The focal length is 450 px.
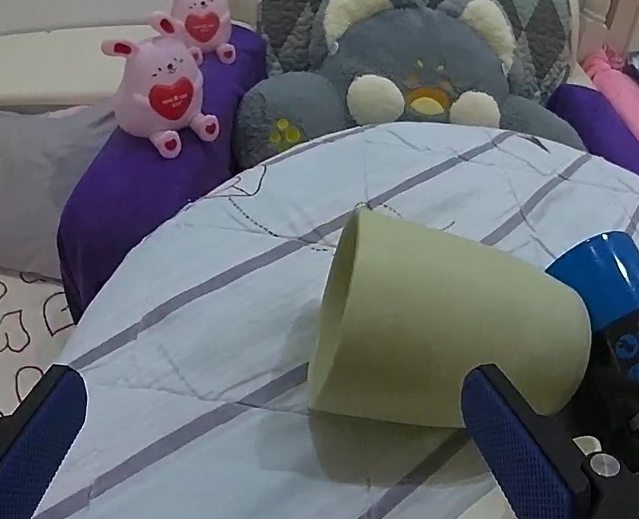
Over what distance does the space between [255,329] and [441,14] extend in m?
0.715

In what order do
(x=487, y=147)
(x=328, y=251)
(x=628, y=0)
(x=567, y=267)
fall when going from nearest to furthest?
(x=567, y=267) < (x=328, y=251) < (x=487, y=147) < (x=628, y=0)

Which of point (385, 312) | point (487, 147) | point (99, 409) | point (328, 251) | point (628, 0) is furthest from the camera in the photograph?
point (628, 0)

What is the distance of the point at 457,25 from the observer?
0.690 m

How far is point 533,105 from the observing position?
0.731 metres

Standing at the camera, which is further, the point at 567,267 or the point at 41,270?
the point at 41,270

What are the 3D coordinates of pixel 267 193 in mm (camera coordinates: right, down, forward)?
(-30, -39, 265)

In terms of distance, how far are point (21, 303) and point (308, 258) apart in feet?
2.165

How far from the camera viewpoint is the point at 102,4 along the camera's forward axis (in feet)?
3.205

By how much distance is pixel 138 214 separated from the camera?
45.6 centimetres

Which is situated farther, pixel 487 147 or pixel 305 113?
pixel 305 113

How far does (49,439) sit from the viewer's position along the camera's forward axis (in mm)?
82

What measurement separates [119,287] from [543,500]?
0.673 feet

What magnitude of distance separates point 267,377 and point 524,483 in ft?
0.414

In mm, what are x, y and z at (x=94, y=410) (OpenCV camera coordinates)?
(-92, 64, 165)

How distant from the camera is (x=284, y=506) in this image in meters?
0.152

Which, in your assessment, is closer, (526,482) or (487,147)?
(526,482)

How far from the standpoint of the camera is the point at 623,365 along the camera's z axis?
0.507ft

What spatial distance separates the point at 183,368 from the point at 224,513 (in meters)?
0.066

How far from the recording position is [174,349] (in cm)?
19.1

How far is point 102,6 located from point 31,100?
0.401m

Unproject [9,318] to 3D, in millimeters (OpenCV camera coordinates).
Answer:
(-518, 107, 632)

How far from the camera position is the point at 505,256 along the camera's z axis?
0.170 metres
